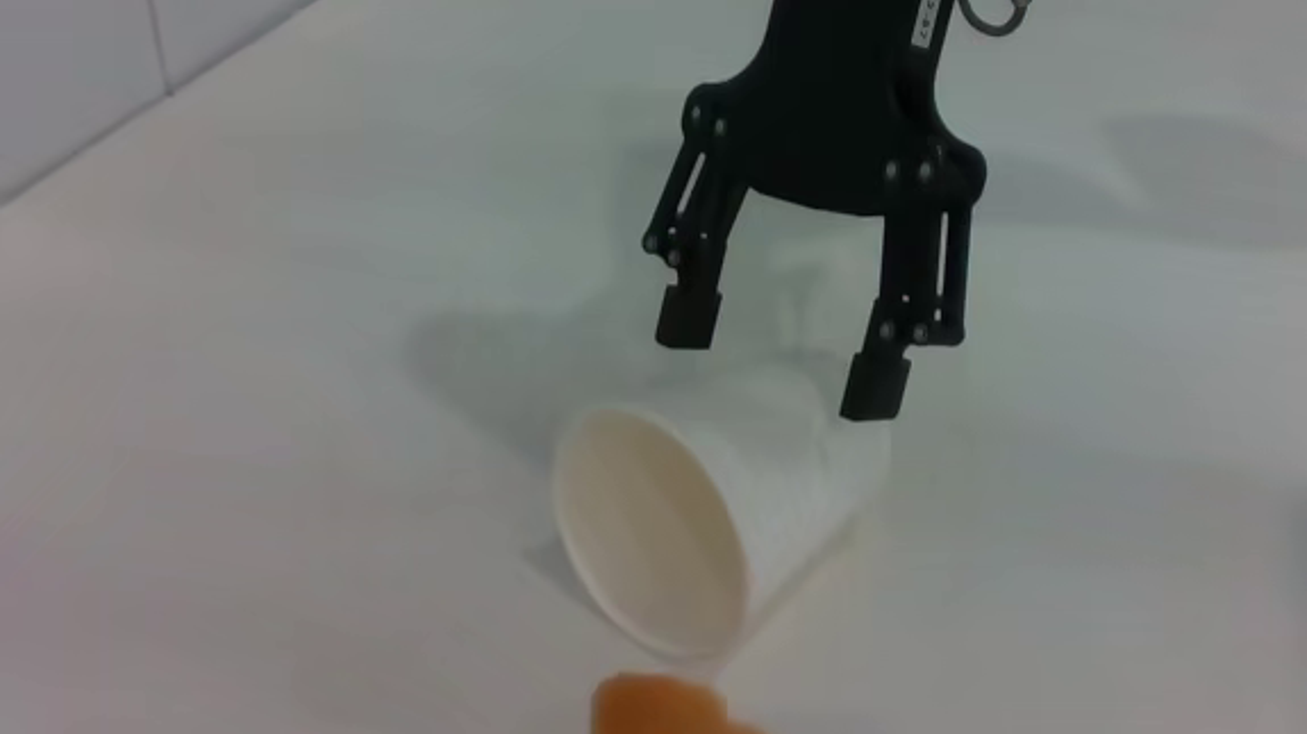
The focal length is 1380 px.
Estimate depth: the paper cup. Use centimeters. Format: JSON

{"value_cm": 39.1}

What's the paper cup's width (centimeters)? Format: JSON

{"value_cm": 9.2}

